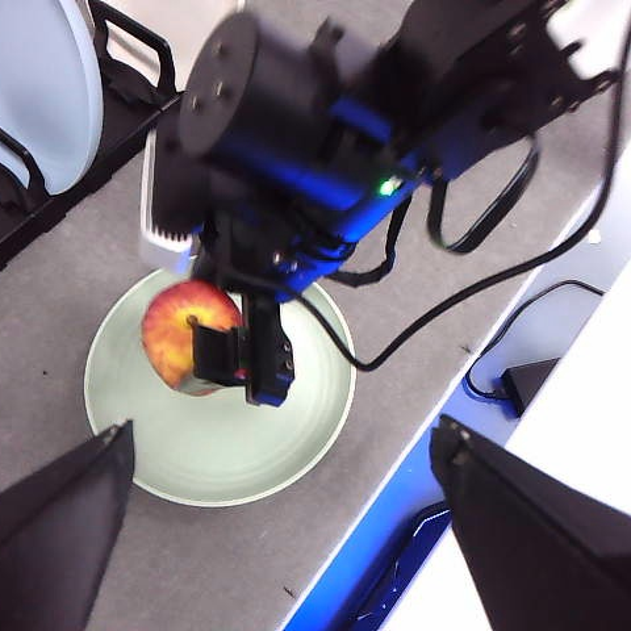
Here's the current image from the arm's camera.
Q: Could you estimate how far the apple is from the fingertips of the gripper? No need to be exact.
A: 19 cm
Q: How should I move, left or right, to get my gripper in line with the green plate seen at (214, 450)?
A: Left
Q: How far should the end effector advance along its axis to be level with the green plate? No need to be exact.
A: 26 cm
